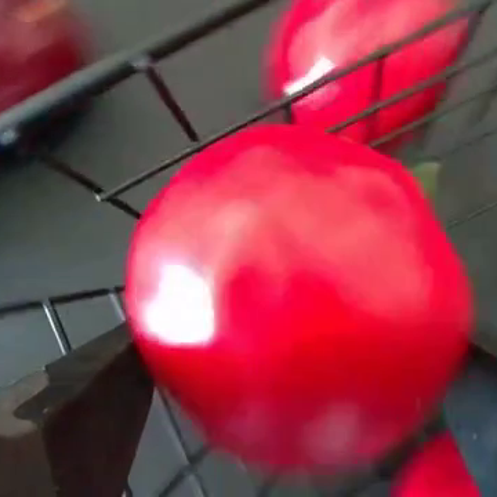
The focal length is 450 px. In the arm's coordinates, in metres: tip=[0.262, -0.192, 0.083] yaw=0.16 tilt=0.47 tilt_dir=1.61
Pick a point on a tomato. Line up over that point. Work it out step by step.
Tomato: at (297, 289)
Going straight down, the gripper lands at: (292, 331)
Gap right in the image ≈ -0.006 m
Gap up in the image ≈ 0.009 m
Image right, in the arm's axes = (cos(yaw), sin(yaw)) = (cos(0.16), sin(0.16)) = (0.987, 0.159)
Image up, in the arm's axes = (-sin(yaw), cos(yaw)) = (-0.159, 0.987)
Move = gap right × image right + gap up × image up = -0.006 × (0.987, 0.159) + 0.009 × (-0.159, 0.987) = (-0.007, 0.008) m
Goal = tip + move = (0.262, -0.192) + (-0.007, 0.008) = (0.255, -0.184) m
Distance to move = √((-0.007)² + 0.008²) = 0.011 m
Already lined up (within 0.02 m)? 0.011 < 0.02, so yes
